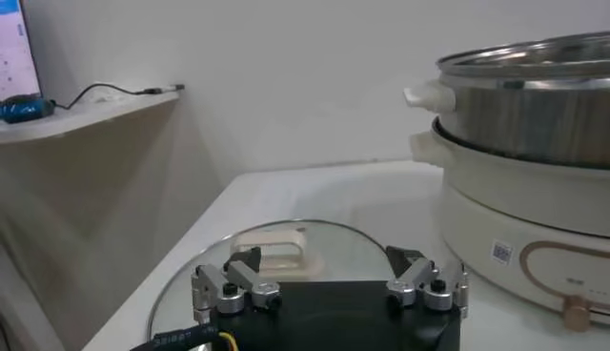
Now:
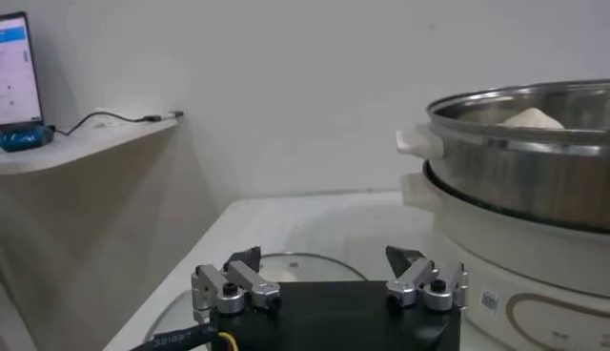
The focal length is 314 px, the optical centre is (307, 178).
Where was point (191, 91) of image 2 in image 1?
[191, 62]
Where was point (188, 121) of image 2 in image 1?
[189, 95]
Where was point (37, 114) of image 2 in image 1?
[36, 90]
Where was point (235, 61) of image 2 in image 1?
[236, 30]
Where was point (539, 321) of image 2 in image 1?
[553, 269]
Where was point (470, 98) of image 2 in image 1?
[480, 55]
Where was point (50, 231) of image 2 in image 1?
[56, 210]
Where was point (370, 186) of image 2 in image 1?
[375, 156]
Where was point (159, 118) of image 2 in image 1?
[160, 91]
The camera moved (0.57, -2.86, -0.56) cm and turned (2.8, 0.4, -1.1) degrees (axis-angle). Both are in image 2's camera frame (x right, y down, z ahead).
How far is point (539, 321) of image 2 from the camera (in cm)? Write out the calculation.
In image 1: (553, 269)
Lens distortion: small
With the camera's turn undone = (553, 269) rotated by (-2.8, -0.4, 1.1) degrees = (551, 290)
Disparity in y = 290 - 321 = -31 px
Pixels from centre = 290 - 178 = 112 px
Depth = (focal length * move down - pixels from centre * move ahead) / disparity = (314 * (-2.86) - 112 * (-0.56)) / (-31) = (-898.04 - (-62.72)) / (-31) = -835.32 / (-31) = 26.9 cm
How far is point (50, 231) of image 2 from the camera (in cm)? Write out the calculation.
In image 1: (56, 210)
Lens distortion: small
With the camera's turn undone = (56, 210) rotated by (-2.8, -0.4, 1.1) degrees = (50, 221)
Disparity in y = 221 - 231 = -10 px
Pixels from centre = 221 - 178 = 43 px
Depth = (focal length * move down - pixels from centre * move ahead) / disparity = (314 * (-2.86) - 43 * (-0.56)) / (-10) = (-898.04 - (-24.08)) / (-10) = -873.96 / (-10) = 87.4 cm
